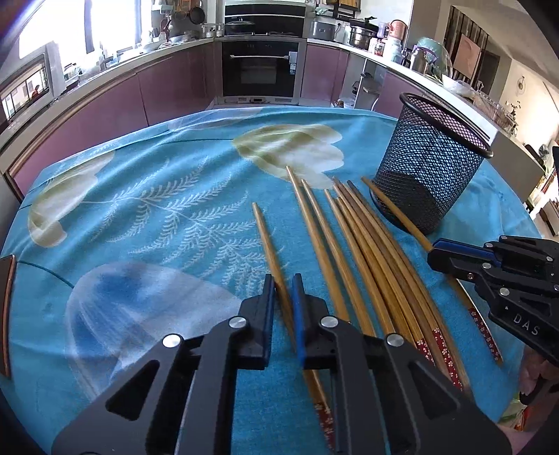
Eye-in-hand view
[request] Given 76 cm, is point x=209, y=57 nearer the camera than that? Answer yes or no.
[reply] no
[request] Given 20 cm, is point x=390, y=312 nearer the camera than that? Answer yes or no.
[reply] yes
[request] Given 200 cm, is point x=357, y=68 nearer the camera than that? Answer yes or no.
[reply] yes
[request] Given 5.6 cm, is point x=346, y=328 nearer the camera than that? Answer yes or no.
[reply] no
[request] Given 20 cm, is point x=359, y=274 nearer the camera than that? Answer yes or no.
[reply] yes
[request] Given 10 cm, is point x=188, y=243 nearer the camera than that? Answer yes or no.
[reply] no
